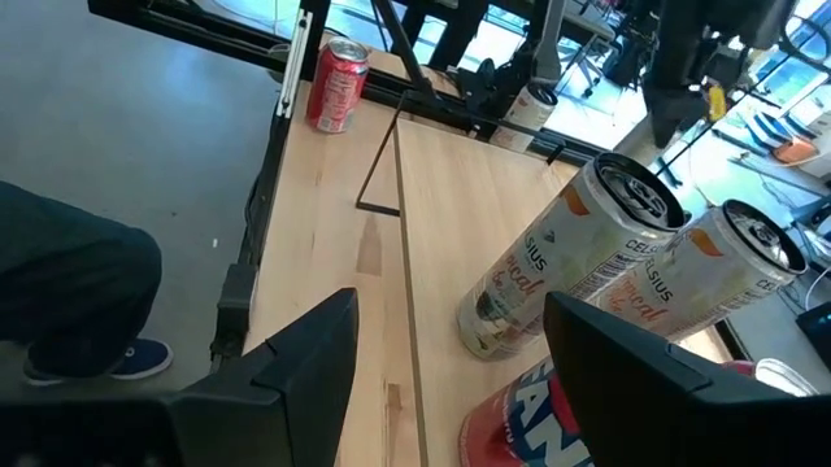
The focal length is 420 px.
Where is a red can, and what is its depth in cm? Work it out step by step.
Pixel: (344, 56)
Endpoints: (322, 129), (350, 40)
Apparent size = √((350 - 322)² + (129 - 40)²) = 93 px
Real size ≈ 12.5 cm
Depth = focal length × real size / apparent size = 420 × 12.5 / 93 = 56.5 cm
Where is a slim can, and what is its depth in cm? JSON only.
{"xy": [613, 218], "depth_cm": 19.8}
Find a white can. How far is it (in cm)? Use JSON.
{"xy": [533, 108], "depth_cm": 62.1}
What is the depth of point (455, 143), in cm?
46.3
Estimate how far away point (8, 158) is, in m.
1.29
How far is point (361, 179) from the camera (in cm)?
58.4
